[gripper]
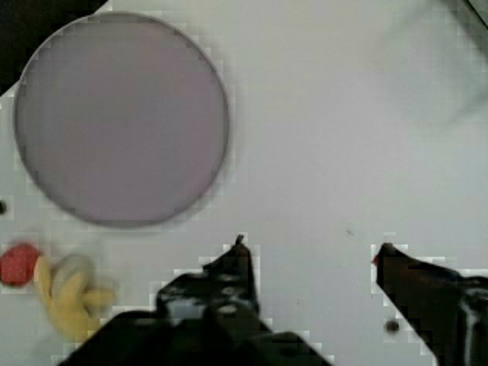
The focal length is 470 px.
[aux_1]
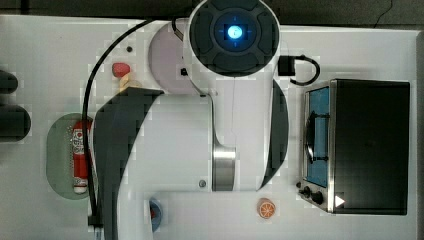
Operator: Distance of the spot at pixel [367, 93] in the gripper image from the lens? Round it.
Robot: Along the camera's viewing axis, the spot at pixel [367, 93] in the gripper image is 57 centimeters out.
